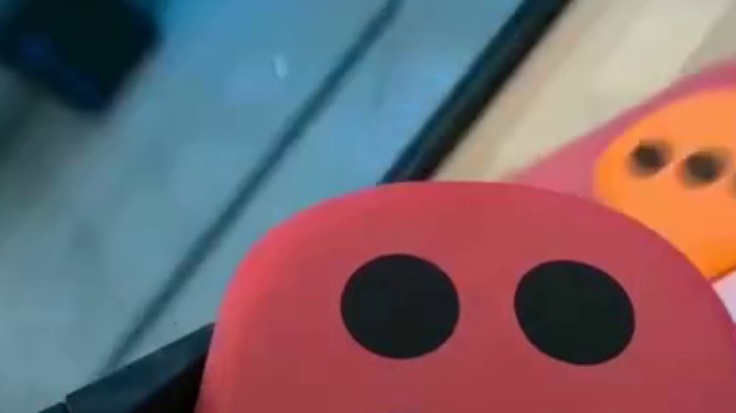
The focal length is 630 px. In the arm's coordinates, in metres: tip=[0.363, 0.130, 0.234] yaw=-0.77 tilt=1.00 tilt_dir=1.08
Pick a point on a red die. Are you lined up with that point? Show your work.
Red die: pixel (479, 390)
Spot straight below the gripper: (454, 352)
Offset right in the image ~ 0.010 m
Offset up in the image ~ -0.014 m
Image right, in the arm's axes = (cos(yaw), sin(yaw)) = (cos(-0.77), sin(-0.77)) = (0.718, -0.696)
Image up, in the arm's axes = (-sin(yaw), cos(yaw)) = (0.696, 0.718)
Move = offset right * image right + offset up * image up = 0.010 * (0.718, -0.696) + (-0.014) * (0.696, 0.718) = (-0.003, -0.017) m
New position = tip + move = (0.363, 0.130) + (-0.003, -0.017) = (0.360, 0.113) m
Distance to move = sqrt((-0.003)**2 + (-0.017)**2) = 0.017 m
Lined up (within 0.02 m)? 0.017 < 0.02, so yes
